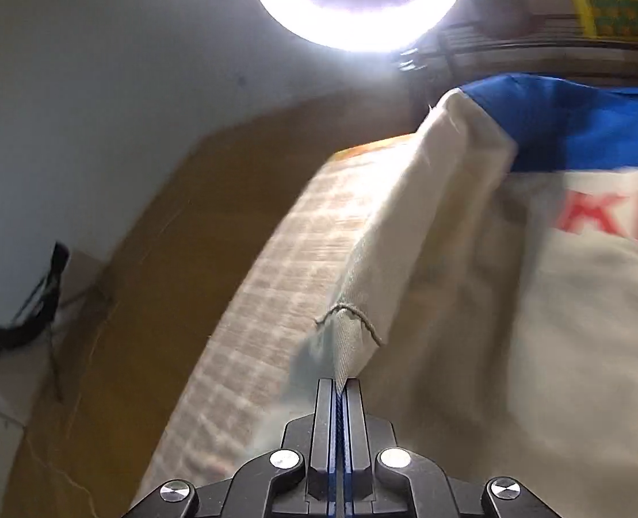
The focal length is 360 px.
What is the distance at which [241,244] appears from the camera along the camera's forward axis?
4.186 ft

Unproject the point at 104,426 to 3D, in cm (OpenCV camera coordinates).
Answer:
(-81.3, 59.8, 104.2)

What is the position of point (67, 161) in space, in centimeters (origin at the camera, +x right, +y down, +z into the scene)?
(-166.0, -69.2, 186.4)

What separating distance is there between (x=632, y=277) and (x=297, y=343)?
27.8cm

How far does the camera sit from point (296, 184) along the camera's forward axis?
1.318 metres

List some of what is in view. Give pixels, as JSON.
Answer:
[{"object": "loose thread", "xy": [367, 326]}]

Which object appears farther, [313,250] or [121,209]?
[121,209]

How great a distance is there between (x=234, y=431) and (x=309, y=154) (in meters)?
1.279

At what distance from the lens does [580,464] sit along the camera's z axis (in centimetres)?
12.7

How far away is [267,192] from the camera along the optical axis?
1413 millimetres

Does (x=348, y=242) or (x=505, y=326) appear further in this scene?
(x=348, y=242)

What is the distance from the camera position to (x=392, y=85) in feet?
4.753

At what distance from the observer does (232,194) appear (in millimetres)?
1617

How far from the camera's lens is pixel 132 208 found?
2287 millimetres

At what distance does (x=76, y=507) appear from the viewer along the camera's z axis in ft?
2.757

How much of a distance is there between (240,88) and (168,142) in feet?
2.450

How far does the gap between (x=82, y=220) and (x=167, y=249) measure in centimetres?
90.9

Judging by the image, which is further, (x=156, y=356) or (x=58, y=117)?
(x=58, y=117)
